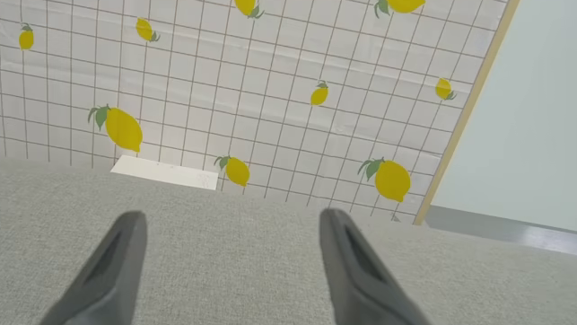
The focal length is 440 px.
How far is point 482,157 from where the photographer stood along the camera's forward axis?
1165mm

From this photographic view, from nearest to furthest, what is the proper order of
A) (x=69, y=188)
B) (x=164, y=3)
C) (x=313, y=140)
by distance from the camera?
(x=69, y=188)
(x=164, y=3)
(x=313, y=140)

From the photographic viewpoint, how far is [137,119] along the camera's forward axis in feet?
2.886

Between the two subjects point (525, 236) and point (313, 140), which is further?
point (525, 236)

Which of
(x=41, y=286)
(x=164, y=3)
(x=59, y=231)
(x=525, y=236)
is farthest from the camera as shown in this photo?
(x=525, y=236)

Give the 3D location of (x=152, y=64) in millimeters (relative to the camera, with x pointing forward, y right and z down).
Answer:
(839, -261, -191)

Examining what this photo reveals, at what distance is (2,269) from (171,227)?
13.0 centimetres

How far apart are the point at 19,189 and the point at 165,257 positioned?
15.1 centimetres

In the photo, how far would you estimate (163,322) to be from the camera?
9.84 inches

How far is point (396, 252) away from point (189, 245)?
180 mm

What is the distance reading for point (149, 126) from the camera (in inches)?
34.98

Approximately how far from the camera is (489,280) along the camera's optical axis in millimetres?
395

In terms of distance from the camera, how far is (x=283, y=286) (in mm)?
312

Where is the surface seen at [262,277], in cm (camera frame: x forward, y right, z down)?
(31.5, -1.9, 8.2)

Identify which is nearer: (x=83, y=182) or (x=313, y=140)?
(x=83, y=182)

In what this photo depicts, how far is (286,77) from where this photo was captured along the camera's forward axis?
87.2cm

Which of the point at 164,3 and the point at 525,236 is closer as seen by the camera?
the point at 164,3

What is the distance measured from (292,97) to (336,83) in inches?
3.44

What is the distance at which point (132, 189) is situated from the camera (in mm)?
394

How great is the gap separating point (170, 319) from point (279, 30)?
0.674 metres

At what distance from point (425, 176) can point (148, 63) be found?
60.5 centimetres

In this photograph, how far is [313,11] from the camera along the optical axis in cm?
82.9

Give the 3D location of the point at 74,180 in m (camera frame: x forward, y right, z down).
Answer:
(0.383, -0.195, 0.016)
